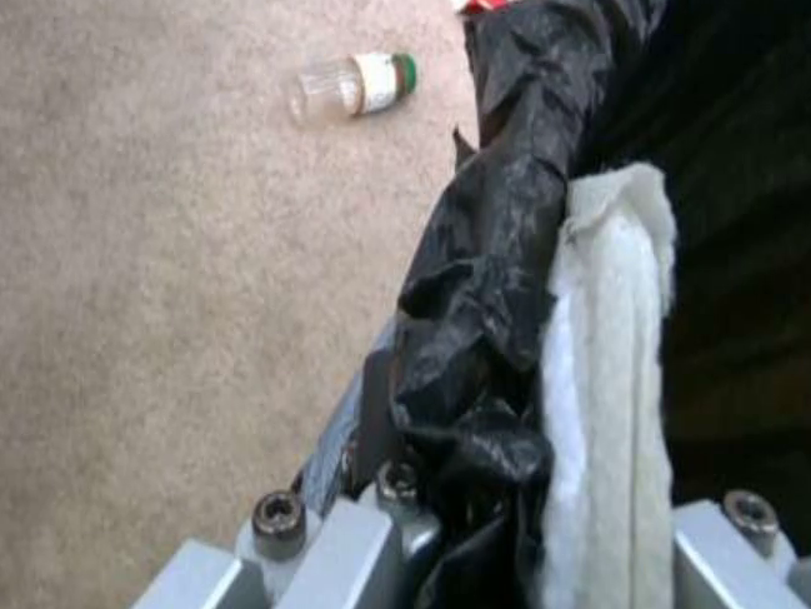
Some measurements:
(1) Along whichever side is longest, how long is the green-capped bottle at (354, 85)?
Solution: The true length of the green-capped bottle at (354, 85), not its pixel size, is 16.2 cm.
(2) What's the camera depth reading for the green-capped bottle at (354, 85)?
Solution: The green-capped bottle at (354, 85) is at a depth of 73.3 cm.
